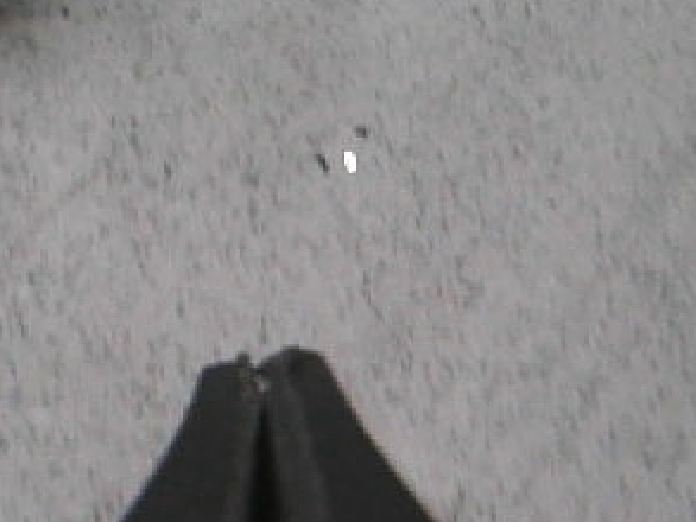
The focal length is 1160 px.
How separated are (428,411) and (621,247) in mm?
90

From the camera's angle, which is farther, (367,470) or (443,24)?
(443,24)

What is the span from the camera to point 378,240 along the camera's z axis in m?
0.35

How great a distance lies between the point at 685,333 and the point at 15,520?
0.19 meters

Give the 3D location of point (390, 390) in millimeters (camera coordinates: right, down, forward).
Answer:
(11, 34, 317)

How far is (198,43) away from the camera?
1.306 feet

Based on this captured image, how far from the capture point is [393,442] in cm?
30.7

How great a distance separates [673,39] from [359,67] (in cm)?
12.3

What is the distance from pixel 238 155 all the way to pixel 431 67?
0.08 meters

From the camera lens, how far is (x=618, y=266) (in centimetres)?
35.7

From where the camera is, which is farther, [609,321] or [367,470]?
[609,321]

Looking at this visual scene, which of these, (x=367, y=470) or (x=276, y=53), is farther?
(x=276, y=53)

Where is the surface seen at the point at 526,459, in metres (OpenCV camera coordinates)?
(0.045, 0.050, 0.310)

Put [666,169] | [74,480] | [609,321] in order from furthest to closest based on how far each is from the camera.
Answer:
[666,169], [609,321], [74,480]

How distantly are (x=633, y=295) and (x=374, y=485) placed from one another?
0.900ft

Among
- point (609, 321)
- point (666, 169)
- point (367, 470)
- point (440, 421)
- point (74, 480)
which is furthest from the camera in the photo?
point (666, 169)

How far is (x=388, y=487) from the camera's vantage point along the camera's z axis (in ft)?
0.29

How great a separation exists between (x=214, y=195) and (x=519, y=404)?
10.8 cm

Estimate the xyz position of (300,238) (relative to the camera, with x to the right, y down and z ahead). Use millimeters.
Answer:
(-14, -7, 346)

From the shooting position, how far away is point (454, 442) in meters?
0.31

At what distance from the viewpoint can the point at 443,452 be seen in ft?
1.01

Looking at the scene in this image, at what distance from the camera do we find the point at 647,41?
43.3cm

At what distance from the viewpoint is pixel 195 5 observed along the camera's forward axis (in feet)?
1.35
